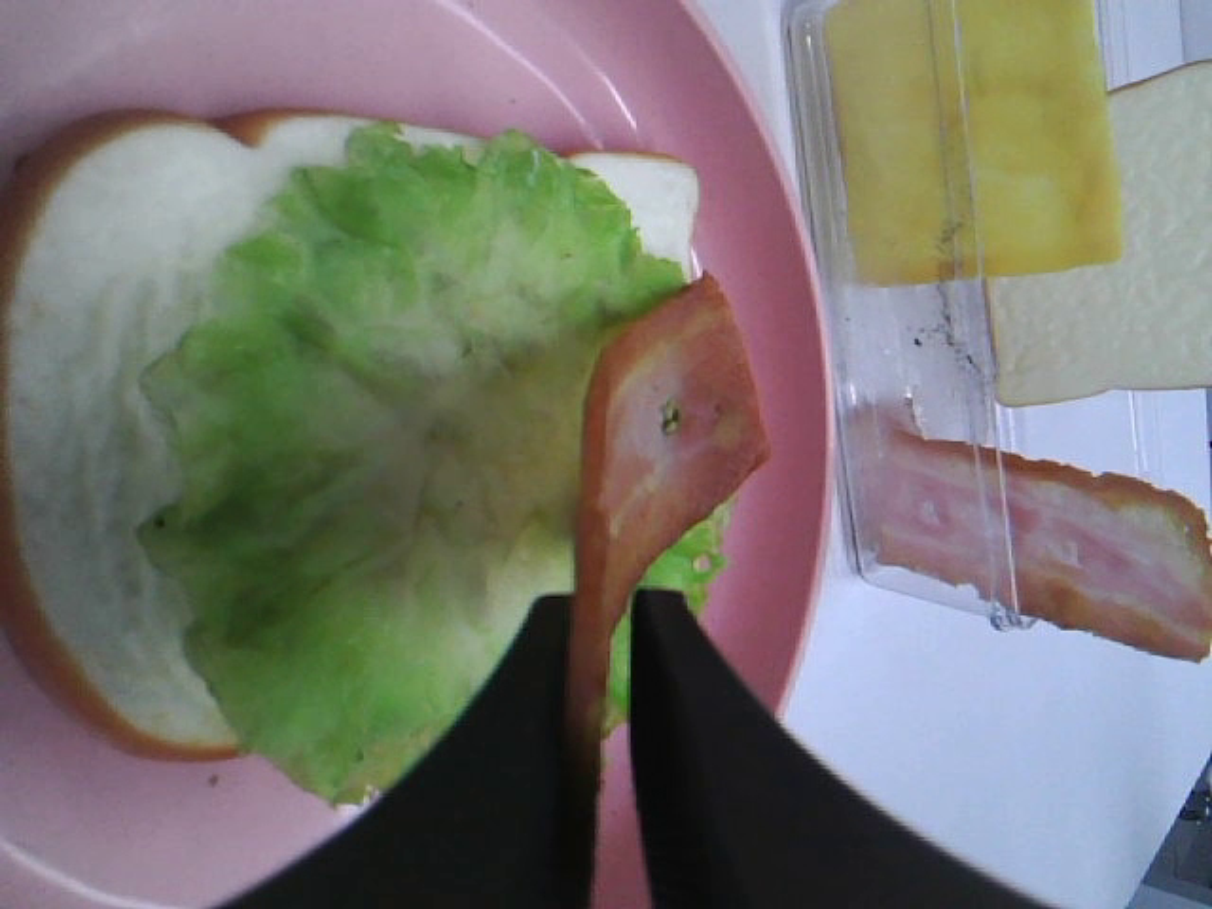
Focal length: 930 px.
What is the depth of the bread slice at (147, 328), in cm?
12.9
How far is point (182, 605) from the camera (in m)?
0.129
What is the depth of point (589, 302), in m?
0.176
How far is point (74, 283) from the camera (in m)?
0.123
